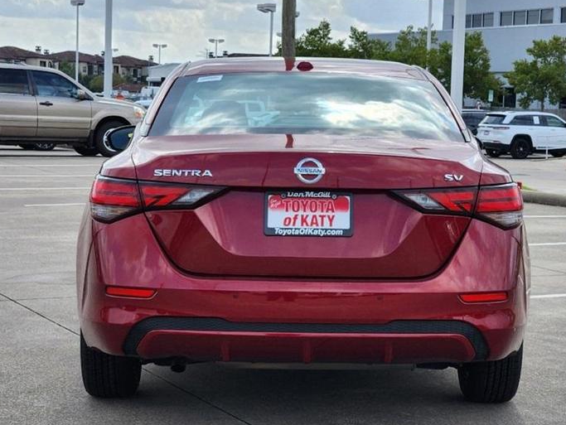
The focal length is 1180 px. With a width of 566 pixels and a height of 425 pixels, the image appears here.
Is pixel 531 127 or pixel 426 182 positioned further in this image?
pixel 531 127

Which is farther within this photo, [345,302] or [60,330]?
[60,330]

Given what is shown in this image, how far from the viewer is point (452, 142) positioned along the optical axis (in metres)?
5.28

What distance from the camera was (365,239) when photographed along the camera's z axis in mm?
4704

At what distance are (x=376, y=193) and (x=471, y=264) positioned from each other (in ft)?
1.63

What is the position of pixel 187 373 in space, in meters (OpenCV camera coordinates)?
(-0.50, 0.84, 6.15)

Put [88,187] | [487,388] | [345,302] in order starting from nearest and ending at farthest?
[345,302], [487,388], [88,187]

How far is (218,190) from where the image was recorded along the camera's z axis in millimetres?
4723

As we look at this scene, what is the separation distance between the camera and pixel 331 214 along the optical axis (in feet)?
15.4

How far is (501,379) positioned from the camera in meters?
5.43

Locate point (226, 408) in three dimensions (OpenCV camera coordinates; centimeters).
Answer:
(-26, 90, 543)

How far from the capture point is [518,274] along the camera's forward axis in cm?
496

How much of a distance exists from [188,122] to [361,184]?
1065mm

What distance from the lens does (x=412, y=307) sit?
4689mm

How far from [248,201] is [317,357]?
689 mm

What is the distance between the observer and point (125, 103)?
25.8 m

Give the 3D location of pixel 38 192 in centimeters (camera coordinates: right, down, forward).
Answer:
(-339, -28, 1638)

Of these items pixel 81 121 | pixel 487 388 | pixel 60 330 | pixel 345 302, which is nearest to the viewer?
pixel 345 302

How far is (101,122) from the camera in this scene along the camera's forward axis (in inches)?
999

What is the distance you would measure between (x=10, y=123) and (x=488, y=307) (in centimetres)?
2068

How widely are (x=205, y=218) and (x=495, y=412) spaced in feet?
5.66

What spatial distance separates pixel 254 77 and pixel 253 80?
4 centimetres

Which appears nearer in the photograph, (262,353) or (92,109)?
(262,353)
